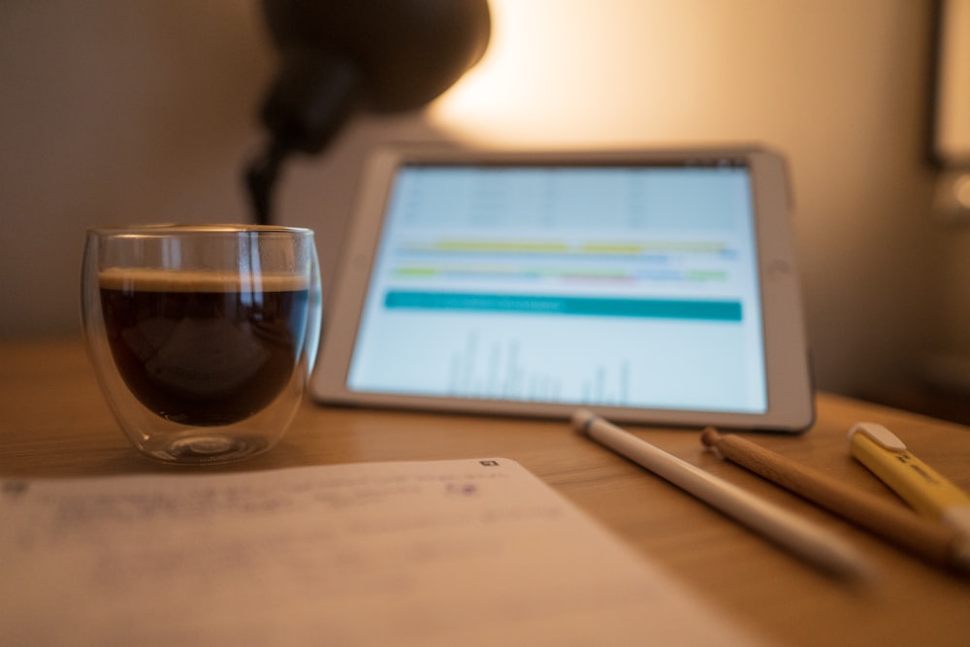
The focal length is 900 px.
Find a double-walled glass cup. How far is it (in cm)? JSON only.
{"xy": [202, 334], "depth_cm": 36.9}
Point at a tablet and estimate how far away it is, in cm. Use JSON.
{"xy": [570, 286], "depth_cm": 49.5}
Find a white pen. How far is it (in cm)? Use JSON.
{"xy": [729, 500], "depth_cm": 31.7}
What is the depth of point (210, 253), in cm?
36.6
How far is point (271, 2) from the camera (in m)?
0.569
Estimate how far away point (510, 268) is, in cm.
50.7
